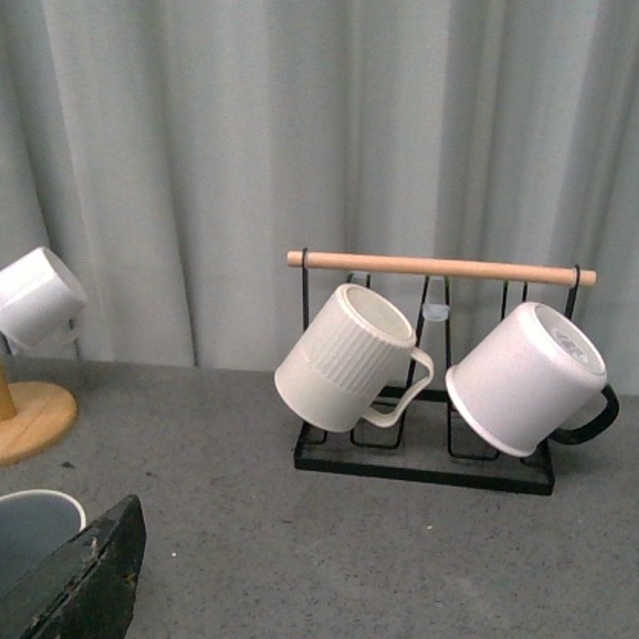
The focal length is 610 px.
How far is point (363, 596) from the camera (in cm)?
42.4
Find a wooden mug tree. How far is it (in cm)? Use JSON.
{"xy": [14, 421], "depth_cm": 58.9}
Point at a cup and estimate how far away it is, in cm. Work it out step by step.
Location: (360, 343)
Endpoints: (314, 426), (400, 312)
Size in pixels = √((400 − 314)² + (426 − 312)²) = 143 px
Real size ≈ 11.4 cm
Depth = focal length × real size / size in pixels = 610 × 11.4 / 143 = 48.6 cm
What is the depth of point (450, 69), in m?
0.516
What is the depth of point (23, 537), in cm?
37.9
